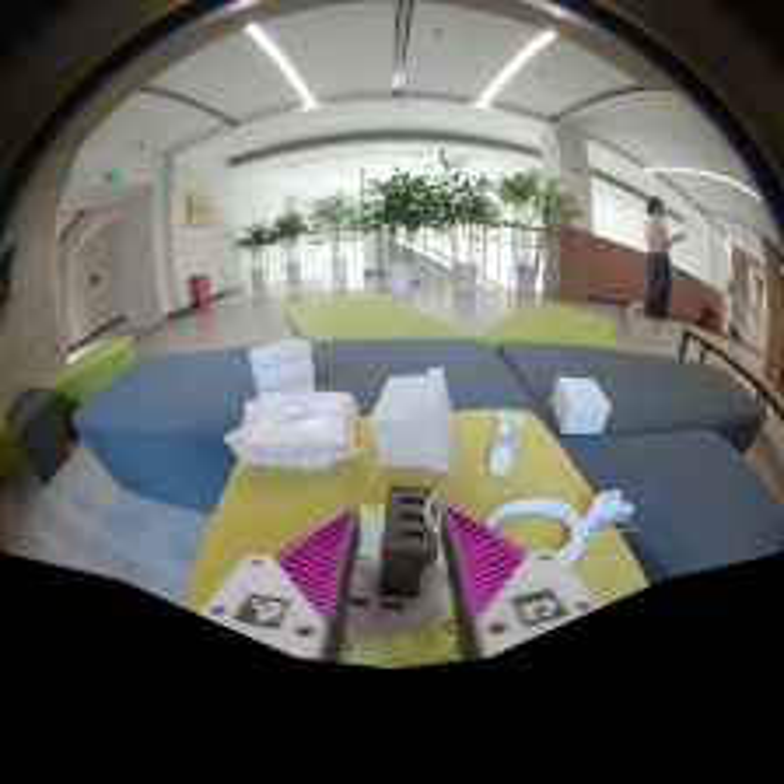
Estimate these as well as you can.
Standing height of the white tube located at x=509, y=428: 0.022 m
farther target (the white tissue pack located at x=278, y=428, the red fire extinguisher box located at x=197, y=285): The red fire extinguisher box
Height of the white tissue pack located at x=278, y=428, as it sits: 0.046 m
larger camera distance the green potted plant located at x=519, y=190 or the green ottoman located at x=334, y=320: The green potted plant
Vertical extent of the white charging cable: 0.019 m
